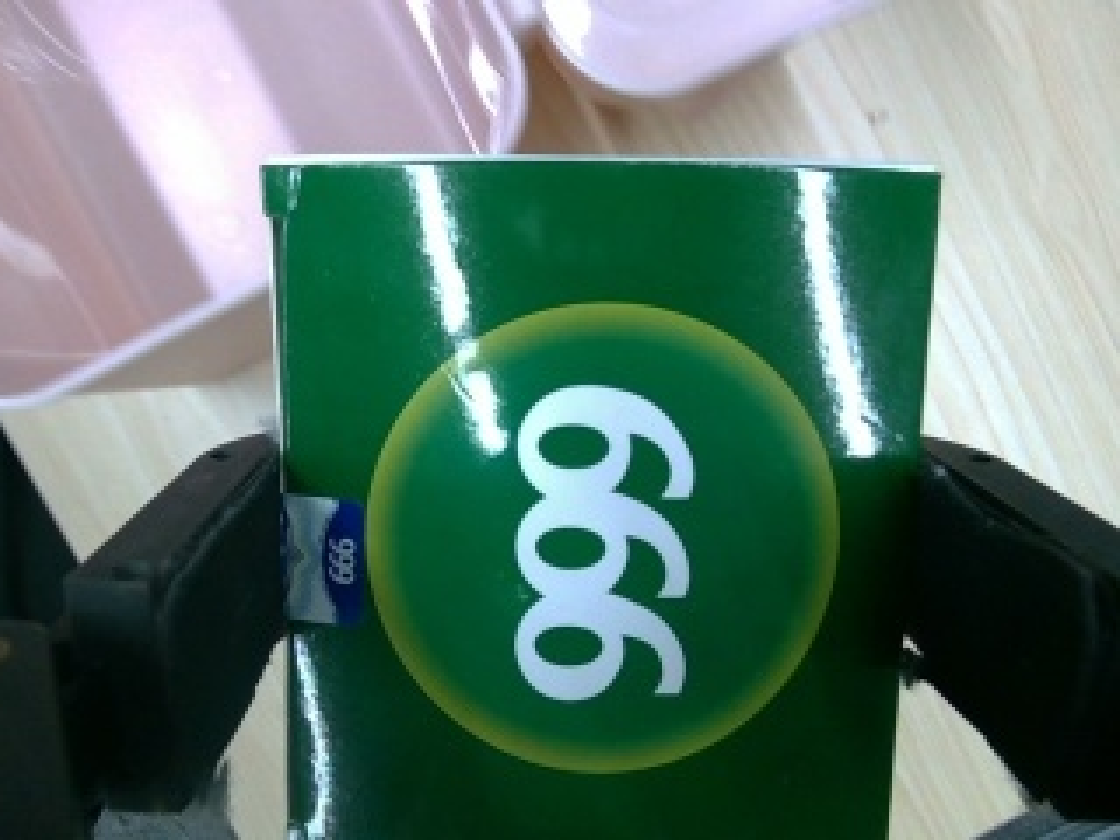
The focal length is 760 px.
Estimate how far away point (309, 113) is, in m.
0.293
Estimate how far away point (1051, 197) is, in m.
0.312
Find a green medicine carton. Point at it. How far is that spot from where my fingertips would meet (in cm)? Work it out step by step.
Where the fingertips would meet: pixel (577, 464), depth ≈ 11.2 cm
Green medicine carton: pixel (603, 341), depth ≈ 8.4 cm
Ahead = object depth − fingertip depth = 8.4 − 11.2 = -2.8 cm
Right of the fingertips ≈ 0.1 cm
Down from the fingertips ≈ -1.5 cm
Distance = √(ahead² + right² + down²) = √((-2.8)² + 0.1² + (-1.5)²) = 3.2 cm
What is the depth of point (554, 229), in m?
0.082
